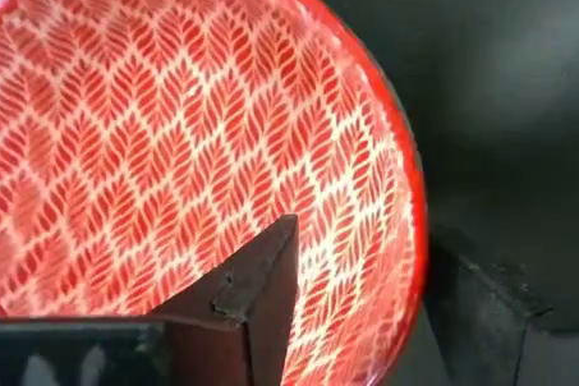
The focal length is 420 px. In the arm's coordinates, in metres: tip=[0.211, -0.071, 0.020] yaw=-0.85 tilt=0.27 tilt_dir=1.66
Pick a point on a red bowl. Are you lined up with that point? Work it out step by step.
Red bowl: at (182, 137)
Going straight down, the gripper lands at: (357, 232)
Gap right in the picture ≈ -0.057 m
Gap up in the picture ≈ 0.022 m
Picture right, in the arm's axes = (cos(yaw), sin(yaw)) = (cos(-0.85), sin(-0.85)) = (0.660, -0.751)
Picture up, in the arm's axes = (-sin(yaw), cos(yaw)) = (0.751, 0.660)
Move = gap right × picture right + gap up × picture up = -0.057 × (0.660, -0.751) + 0.022 × (0.751, 0.660) = (-0.021, 0.057) m
Target = tip + move = (0.211, -0.071) + (-0.021, 0.057) = (0.190, -0.014) m
Distance to move = √((-0.021)² + 0.057²) = 0.061 m
Lined up (within 0.02 m)? 0.061 ≥ 0.02, so no
